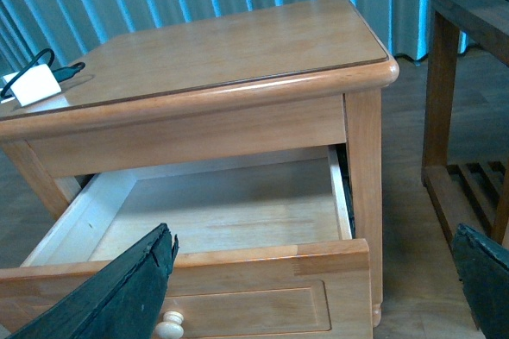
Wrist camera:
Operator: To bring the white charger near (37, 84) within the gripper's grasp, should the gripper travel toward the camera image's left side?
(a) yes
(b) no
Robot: a
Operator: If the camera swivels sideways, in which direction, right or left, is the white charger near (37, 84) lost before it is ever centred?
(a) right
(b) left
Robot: a
